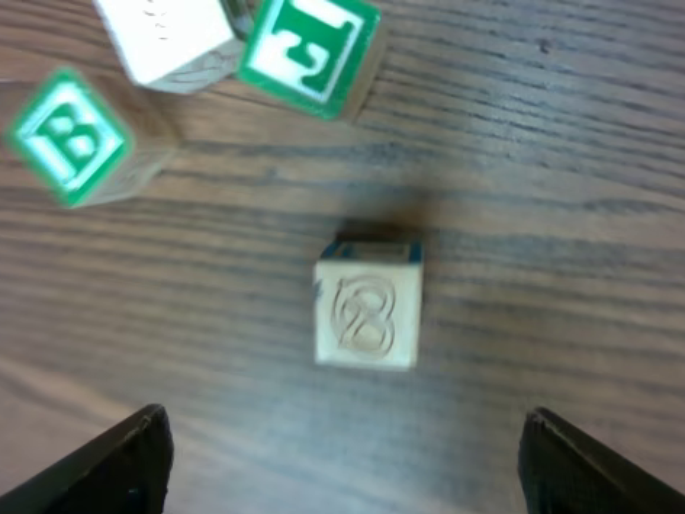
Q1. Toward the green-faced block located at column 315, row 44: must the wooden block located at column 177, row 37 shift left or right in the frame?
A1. Right

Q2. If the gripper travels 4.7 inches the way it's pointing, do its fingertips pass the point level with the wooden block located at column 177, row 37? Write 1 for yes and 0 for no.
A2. 1

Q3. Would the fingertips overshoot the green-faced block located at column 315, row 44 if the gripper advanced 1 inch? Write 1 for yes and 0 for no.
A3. 0

